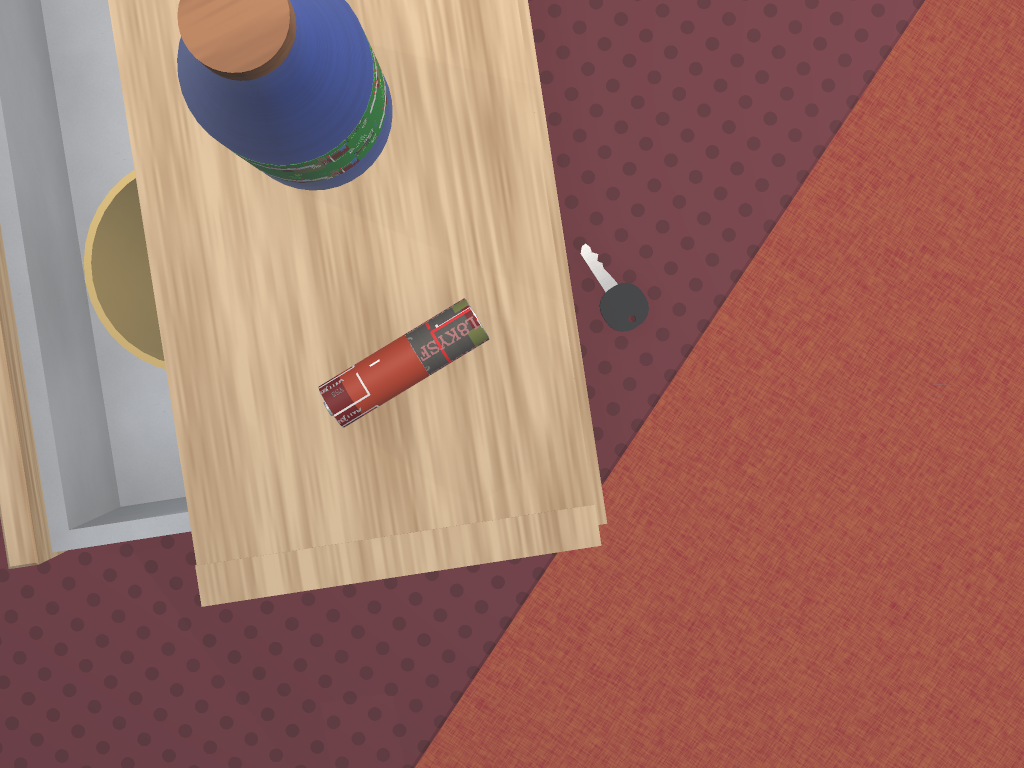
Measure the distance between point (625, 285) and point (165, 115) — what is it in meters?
0.386

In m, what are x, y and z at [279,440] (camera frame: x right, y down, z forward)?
(-0.089, 0.022, 0.775)

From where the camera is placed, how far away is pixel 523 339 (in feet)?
2.542

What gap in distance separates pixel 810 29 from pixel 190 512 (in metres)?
0.498

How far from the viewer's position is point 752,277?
1.913m

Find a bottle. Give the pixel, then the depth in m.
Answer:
(286, 86), 0.589 m

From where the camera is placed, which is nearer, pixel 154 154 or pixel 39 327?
pixel 154 154

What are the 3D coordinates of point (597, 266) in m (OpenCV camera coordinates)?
(0.046, -0.064, 1.103)

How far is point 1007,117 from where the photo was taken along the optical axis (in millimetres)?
1910

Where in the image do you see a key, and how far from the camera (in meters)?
(617, 297), 1.103 meters

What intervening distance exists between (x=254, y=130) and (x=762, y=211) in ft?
1.756

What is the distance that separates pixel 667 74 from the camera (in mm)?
1104

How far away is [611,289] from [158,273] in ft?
1.246

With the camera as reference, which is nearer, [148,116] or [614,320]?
[148,116]

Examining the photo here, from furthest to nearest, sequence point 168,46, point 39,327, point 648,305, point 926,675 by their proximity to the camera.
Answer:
point 926,675
point 648,305
point 39,327
point 168,46

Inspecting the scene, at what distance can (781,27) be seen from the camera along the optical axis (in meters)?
1.104

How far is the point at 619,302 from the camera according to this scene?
1103 millimetres

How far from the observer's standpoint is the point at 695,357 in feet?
6.281

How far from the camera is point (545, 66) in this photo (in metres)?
1.104
